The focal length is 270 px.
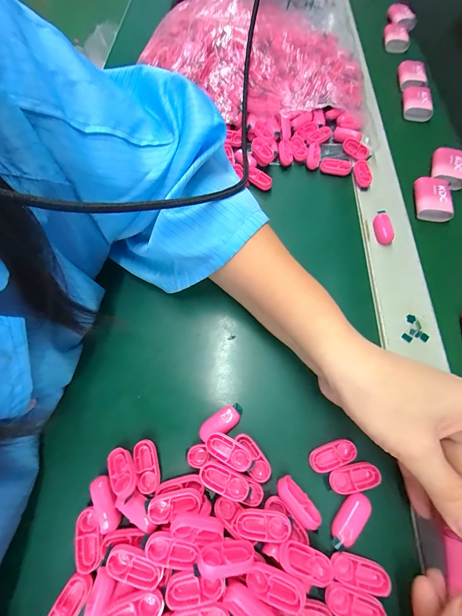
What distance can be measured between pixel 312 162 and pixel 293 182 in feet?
0.094

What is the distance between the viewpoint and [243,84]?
0.314m

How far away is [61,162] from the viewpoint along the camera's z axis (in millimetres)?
162

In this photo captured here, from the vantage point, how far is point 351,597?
0.165 meters

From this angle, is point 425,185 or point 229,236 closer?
point 229,236

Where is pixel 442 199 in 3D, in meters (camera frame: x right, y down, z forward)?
(0.226, -0.117, 0.291)

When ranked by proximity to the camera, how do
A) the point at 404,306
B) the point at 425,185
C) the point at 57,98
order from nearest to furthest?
the point at 57,98, the point at 404,306, the point at 425,185

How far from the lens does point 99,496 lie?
187 mm

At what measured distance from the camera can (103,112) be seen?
17.1cm

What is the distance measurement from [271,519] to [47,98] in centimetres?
28.0

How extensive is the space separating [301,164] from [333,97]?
7.2cm

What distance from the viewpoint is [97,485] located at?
0.190 m

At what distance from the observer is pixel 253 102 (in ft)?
1.053

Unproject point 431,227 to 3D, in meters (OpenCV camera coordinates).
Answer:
(0.222, -0.089, 0.299)

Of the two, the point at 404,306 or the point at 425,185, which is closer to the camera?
the point at 404,306

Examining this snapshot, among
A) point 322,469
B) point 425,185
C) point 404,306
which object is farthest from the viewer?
point 425,185

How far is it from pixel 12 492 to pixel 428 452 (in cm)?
25.1

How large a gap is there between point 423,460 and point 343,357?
0.202ft

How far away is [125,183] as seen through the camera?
0.599ft

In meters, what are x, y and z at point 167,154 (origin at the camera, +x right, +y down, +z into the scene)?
(-0.046, -0.111, 0.196)

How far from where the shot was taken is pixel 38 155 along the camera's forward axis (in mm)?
153

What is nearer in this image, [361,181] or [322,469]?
[322,469]

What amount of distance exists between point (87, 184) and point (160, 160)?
53mm
